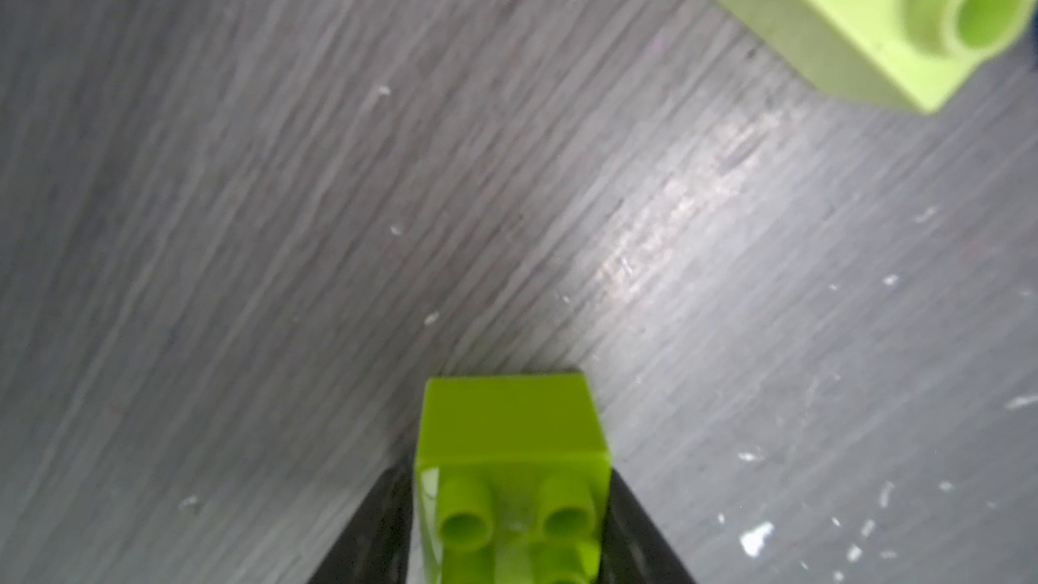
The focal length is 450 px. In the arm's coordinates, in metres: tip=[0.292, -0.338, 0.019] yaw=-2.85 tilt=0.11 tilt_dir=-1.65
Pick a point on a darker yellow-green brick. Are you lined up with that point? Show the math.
Darker yellow-green brick: at (510, 431)
Spot straight below the gripper: (490, 495)
Error right in the picture ≈ 0.003 m
Error up in the picture ≈ 0.026 m
Picture right, in the arm's axes = (cos(yaw), sin(yaw)) = (cos(-2.85), sin(-2.85)) = (-0.958, -0.287)
Picture up, in the arm's axes = (-sin(yaw), cos(yaw)) = (0.287, -0.958)
Move = error right · picture right + error up · picture up = 0.003 · (-0.958, -0.287) + 0.026 · (0.287, -0.958) = (0.005, -0.026) m
New position = tip + move = (0.292, -0.338) + (0.005, -0.026) = (0.297, -0.364) m
Length of the move = √(0.005² + (-0.026)²) = 0.026 m
Lined up (within 0.02 m)? 0.026 ≥ 0.02, so no
